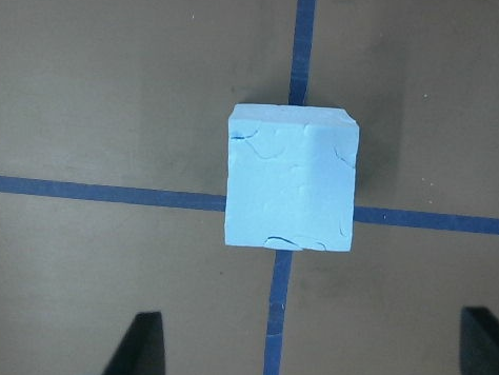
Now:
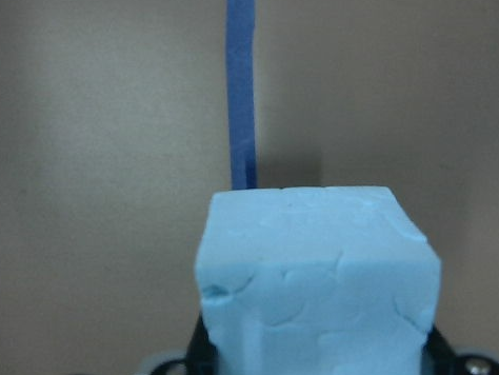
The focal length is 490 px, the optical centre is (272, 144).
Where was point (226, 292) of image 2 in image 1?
moved
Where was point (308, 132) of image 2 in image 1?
out of view
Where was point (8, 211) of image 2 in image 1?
out of view
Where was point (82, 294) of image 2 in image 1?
out of view
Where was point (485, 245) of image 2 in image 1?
out of view
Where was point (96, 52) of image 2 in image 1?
out of view
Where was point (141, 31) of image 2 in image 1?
out of view
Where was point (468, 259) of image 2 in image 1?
out of view
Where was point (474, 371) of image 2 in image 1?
on the gripper
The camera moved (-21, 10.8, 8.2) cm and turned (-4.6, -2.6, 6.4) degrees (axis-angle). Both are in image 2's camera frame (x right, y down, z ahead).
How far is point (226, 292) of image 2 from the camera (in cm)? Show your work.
Match in image 1: it moved, so can't triangulate
Depth ≈ 11.6 cm
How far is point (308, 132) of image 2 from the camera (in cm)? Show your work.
Match in image 1: out of view, so can't triangulate
Depth ≈ 18.9 cm
